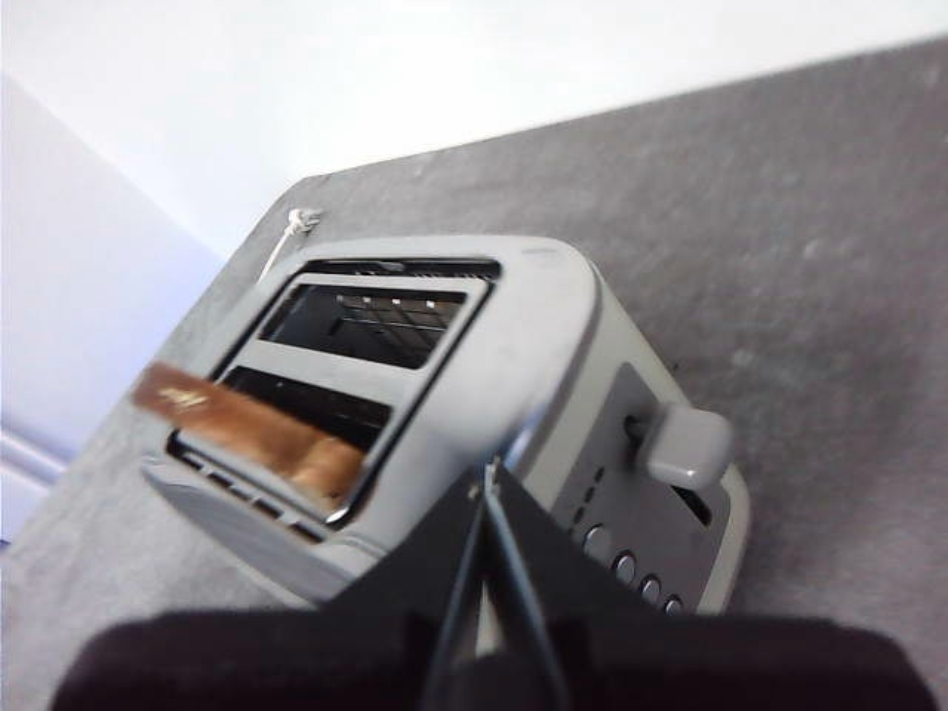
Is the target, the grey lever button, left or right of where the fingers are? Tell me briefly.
To bring the tool in line with the grey lever button, nudge it right.

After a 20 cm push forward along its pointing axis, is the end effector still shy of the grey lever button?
No

